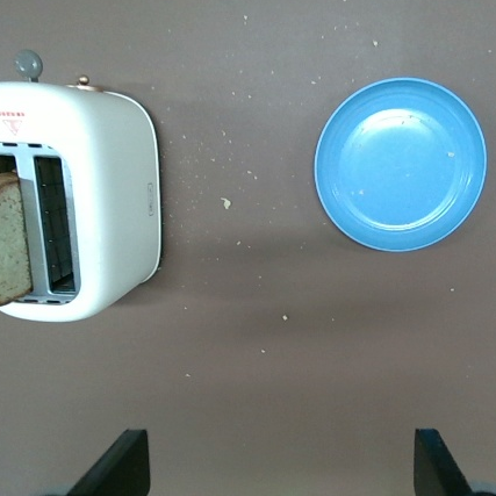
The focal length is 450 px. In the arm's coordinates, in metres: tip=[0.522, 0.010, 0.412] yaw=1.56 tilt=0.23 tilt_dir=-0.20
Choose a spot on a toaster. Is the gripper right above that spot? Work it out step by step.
Toaster: at (79, 146)
Going straight down, the gripper lands at: (317, 216)
Gap right in the picture ≈ -0.202 m
Gap up in the picture ≈ 0.096 m
Picture right, in the arm's axes = (cos(yaw), sin(yaw)) = (cos(1.56), sin(1.56)) = (0.011, 1.000)
Picture up, in the arm's axes = (-sin(yaw), cos(yaw)) = (-1.000, 0.011)
Move = gap right * picture right + gap up * picture up = -0.202 * (0.011, 1.000) + 0.096 * (-1.000, 0.011) = (-0.098, -0.201) m
Goal = tip + move = (0.522, 0.010) + (-0.098, -0.201) = (0.424, -0.191) m
Distance to move = sqrt((-0.098)^2 + (-0.201)^2) = 0.224 m
Lined up (within 0.02 m)? 0.224 >= 0.02, so no
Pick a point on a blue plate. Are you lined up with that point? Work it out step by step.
Blue plate: at (402, 148)
Going straight down, the gripper lands at: (317, 216)
Gap right in the picture ≈ 0.102 m
Gap up in the picture ≈ 0.081 m
Picture right, in the arm's axes = (cos(yaw), sin(yaw)) = (cos(1.56), sin(1.56)) = (0.011, 1.000)
Picture up, in the arm's axes = (-sin(yaw), cos(yaw)) = (-1.000, 0.011)
Move = gap right * picture right + gap up * picture up = 0.102 * (0.011, 1.000) + 0.081 * (-1.000, 0.011) = (-0.080, 0.103) m
Goal = tip + move = (0.522, 0.010) + (-0.080, 0.103) = (0.442, 0.113) m
Distance to move = sqrt((-0.080)^2 + 0.103^2) = 0.130 m
Lined up (within 0.02 m)? 0.130 >= 0.02, so no
